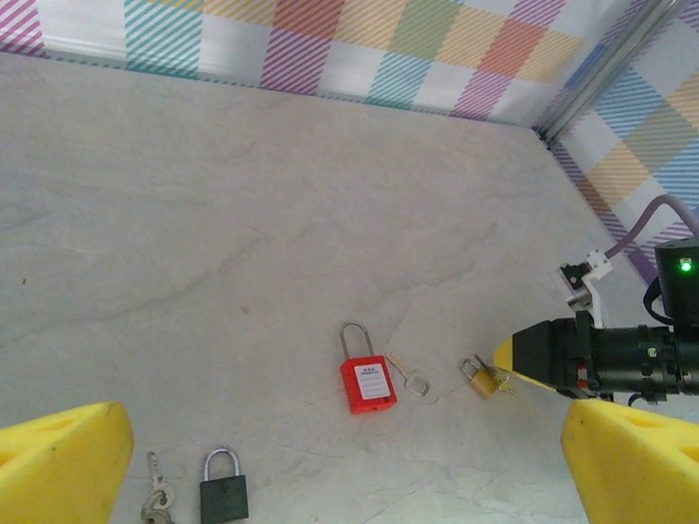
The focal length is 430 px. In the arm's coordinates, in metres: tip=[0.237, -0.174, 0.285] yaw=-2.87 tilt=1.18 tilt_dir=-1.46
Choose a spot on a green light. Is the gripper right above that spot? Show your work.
Green light: pixel (685, 265)
Going straight down, the gripper lands: below the picture
Gap right in the picture ~ 0.294 m
Gap up in the picture ~ 0.171 m
Picture right, in the arm's axes = (cos(yaw), sin(yaw)) = (cos(-2.87), sin(-2.87)) = (-0.963, -0.268)
Picture up, in the arm's axes = (-sin(yaw), cos(yaw)) = (0.268, -0.963)
Move = gap right * picture right + gap up * picture up = 0.294 * (-0.963, -0.268) + 0.171 * (0.268, -0.963) = (-0.237, -0.243) m
New position = tip + move = (0.237, -0.174) + (-0.237, -0.243) = (0.000, -0.417) m
Distance to move = sqrt((-0.237)**2 + (-0.243)**2) = 0.339 m
Lined up (within 0.02 m)? 0.339 >= 0.02, so no
